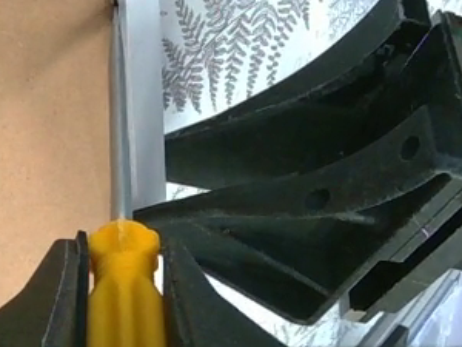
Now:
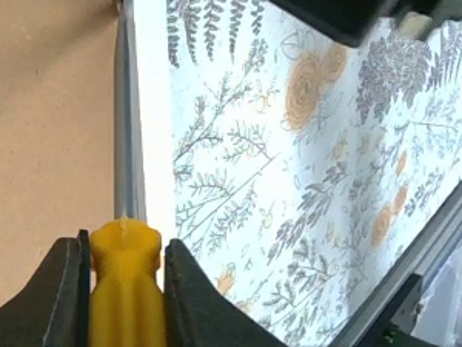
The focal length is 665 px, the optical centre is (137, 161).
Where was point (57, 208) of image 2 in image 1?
[48, 215]
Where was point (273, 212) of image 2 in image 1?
hidden
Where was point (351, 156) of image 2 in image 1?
hidden
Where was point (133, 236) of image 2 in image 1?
moved
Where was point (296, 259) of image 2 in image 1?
hidden
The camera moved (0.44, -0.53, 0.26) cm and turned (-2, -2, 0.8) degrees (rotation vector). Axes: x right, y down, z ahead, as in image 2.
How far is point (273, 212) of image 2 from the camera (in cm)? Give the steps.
In image 1: hidden, so can't triangulate
Depth by eye ≈ 39.2 cm
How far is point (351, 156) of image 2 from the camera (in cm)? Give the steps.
In image 1: hidden, so can't triangulate
Depth by eye ≈ 46.4 cm
